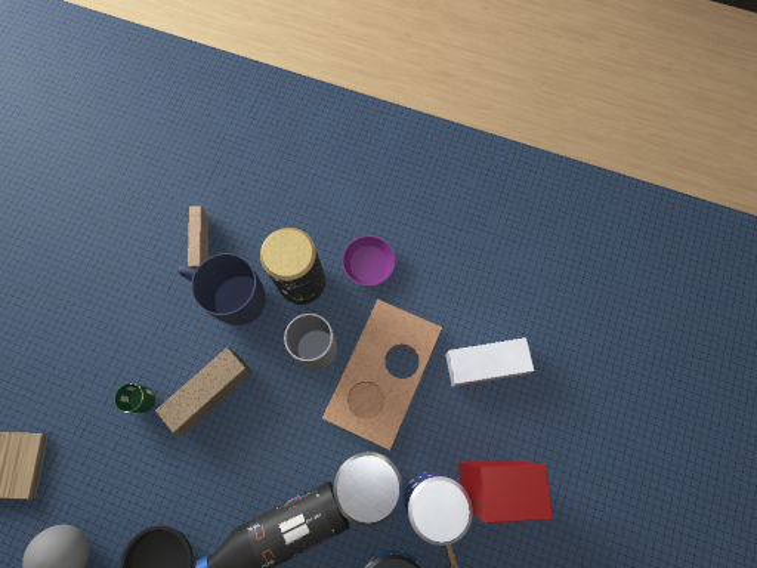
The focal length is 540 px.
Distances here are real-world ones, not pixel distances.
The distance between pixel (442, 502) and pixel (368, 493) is 8cm.
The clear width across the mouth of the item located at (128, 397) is 3cm.
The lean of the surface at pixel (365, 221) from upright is 90°.
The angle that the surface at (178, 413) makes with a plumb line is 89°.
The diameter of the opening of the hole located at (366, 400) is 5cm.
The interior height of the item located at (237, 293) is 8cm.
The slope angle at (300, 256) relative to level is 0°.
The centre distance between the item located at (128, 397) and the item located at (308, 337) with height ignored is 24cm.
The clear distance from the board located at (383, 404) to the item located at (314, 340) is 2cm.
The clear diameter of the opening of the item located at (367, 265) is 7cm.
